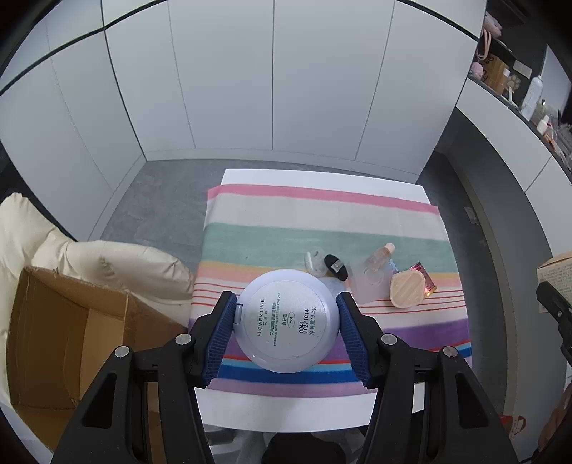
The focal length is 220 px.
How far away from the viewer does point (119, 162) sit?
3.247 feet

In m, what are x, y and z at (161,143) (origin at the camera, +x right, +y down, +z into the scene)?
(-0.777, -0.618, 1.133)

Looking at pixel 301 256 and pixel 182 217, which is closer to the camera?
pixel 301 256

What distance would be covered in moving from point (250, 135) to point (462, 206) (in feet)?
4.797

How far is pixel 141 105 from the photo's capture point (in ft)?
2.912

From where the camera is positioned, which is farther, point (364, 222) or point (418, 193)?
point (418, 193)

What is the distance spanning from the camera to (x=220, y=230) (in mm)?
424

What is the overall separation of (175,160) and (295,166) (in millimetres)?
782

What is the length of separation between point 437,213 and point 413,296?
30.4 cm

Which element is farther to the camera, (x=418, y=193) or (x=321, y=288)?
(x=418, y=193)

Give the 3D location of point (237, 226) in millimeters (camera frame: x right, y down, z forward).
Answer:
(-93, -29, 431)

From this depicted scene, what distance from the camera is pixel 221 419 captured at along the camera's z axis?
0.248 m

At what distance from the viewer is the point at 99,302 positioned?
253 mm

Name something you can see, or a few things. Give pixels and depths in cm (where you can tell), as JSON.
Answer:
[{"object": "open cardboard box", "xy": [64, 339]}, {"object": "round pale-lavender powder compact", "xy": [287, 321], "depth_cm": 10.5}, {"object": "small clear bottle", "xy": [379, 262]}, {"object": "striped cloth", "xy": [322, 218], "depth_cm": 45.2}, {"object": "peach sponge puff", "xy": [408, 289], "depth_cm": 31.9}, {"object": "white table", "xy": [307, 409], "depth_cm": 26.5}]

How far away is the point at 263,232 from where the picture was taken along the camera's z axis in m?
0.428

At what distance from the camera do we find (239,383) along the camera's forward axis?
0.283 meters

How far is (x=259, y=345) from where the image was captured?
10.3cm

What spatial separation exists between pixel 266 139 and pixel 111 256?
3.300 ft
